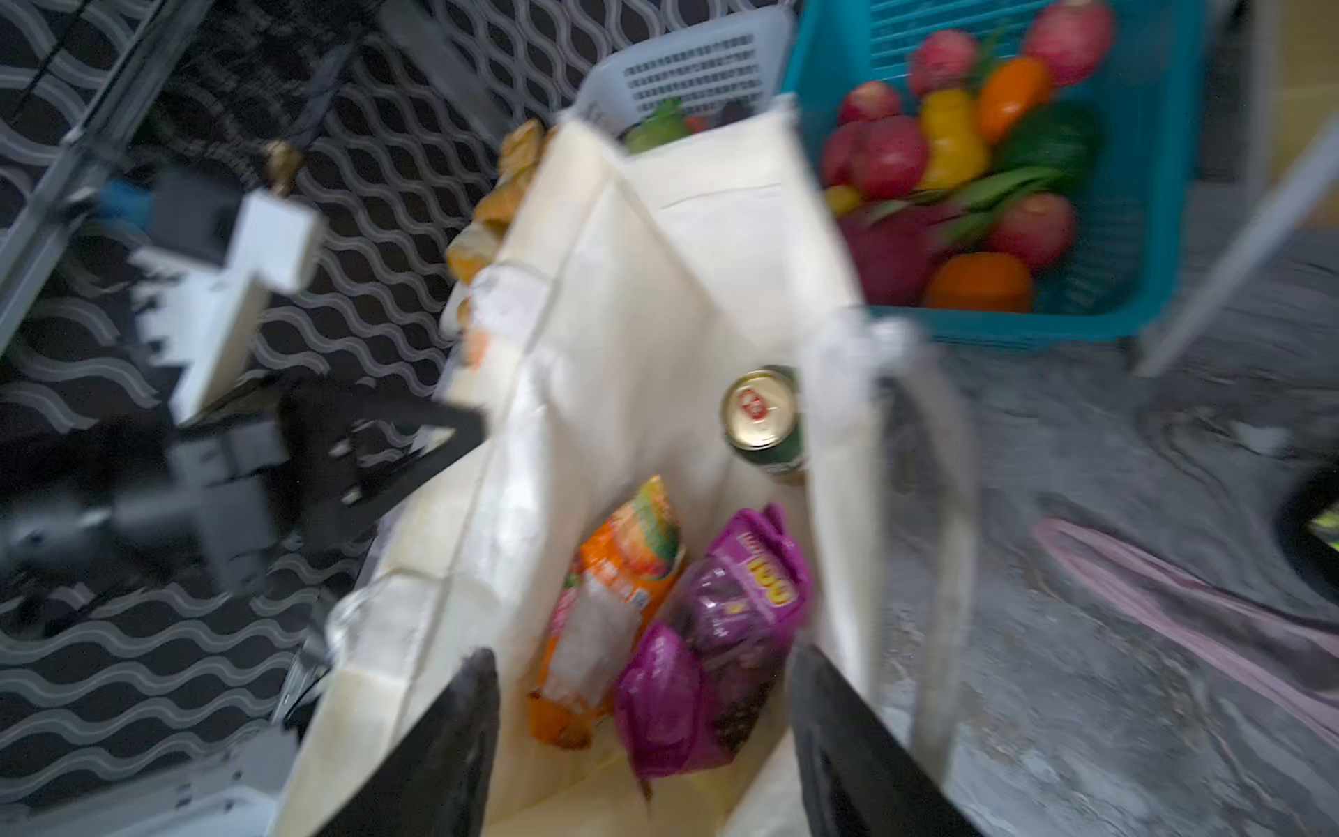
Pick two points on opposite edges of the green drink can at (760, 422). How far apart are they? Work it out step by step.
Real size ≈ 6.7 cm
Edges: (755, 370), (766, 470)
Size in pixels = √((766 - 755)² + (470 - 370)²) = 101 px
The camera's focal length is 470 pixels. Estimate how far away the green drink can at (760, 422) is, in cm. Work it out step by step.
Distance from the camera = focal length × real size / size in pixels = 470 × 6.7 / 101 = 31.2 cm
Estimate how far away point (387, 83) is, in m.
0.653
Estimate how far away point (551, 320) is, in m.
0.248
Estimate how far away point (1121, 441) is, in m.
0.316
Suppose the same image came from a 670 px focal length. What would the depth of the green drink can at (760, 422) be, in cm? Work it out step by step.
Distance from the camera = focal length × real size / size in pixels = 670 × 6.7 / 101 = 44.4 cm
